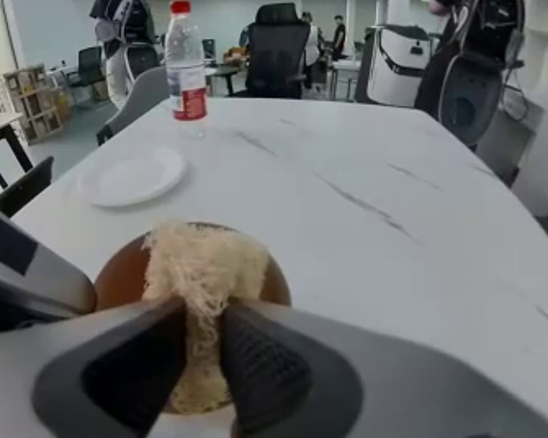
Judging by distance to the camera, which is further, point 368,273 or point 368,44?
point 368,44

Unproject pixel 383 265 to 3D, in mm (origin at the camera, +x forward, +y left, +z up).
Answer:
(230, -101, -44)

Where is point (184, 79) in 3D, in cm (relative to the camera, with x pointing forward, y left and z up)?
(31.7, 13.0, 21.3)

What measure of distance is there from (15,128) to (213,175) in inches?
130.29

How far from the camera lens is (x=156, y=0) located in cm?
353.6

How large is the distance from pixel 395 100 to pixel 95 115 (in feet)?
12.351

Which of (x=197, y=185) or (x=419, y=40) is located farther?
(x=419, y=40)

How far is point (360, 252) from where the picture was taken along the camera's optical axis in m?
0.239

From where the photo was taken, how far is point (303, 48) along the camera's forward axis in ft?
5.077

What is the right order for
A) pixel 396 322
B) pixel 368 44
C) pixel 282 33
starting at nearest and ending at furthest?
pixel 396 322
pixel 282 33
pixel 368 44

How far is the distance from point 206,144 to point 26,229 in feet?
0.949

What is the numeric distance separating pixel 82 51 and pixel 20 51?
1063 millimetres

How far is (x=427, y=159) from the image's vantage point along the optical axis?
0.391 meters

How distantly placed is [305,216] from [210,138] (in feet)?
0.770

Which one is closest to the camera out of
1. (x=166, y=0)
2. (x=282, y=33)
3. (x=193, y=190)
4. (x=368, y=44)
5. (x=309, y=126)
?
(x=193, y=190)

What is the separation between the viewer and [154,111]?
0.491m

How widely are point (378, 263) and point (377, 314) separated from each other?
0.168 ft

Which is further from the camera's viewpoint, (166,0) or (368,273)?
(166,0)

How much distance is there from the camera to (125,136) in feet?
1.272

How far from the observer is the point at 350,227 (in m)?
0.262

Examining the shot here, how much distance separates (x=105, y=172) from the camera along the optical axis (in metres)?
0.292

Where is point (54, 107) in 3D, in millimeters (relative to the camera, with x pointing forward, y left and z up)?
(1997, 2603, 1302)

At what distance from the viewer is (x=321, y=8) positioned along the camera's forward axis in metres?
4.858
